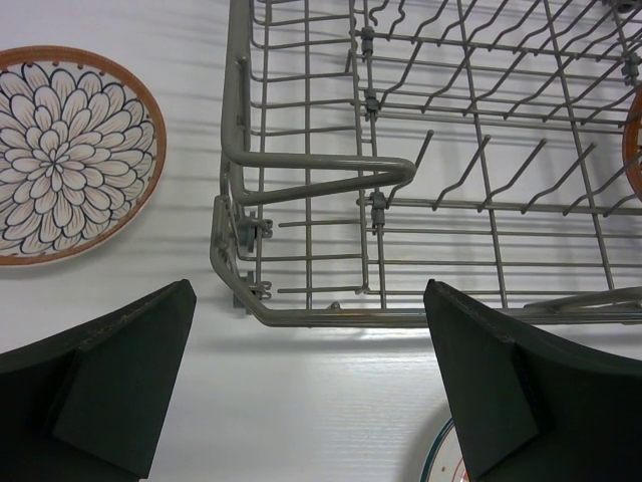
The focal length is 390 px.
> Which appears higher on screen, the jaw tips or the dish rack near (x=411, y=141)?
the dish rack near (x=411, y=141)
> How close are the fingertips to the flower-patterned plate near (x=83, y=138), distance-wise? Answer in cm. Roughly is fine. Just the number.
32
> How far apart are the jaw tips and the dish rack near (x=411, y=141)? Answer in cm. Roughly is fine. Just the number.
30
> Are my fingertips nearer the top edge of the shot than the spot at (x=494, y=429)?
yes
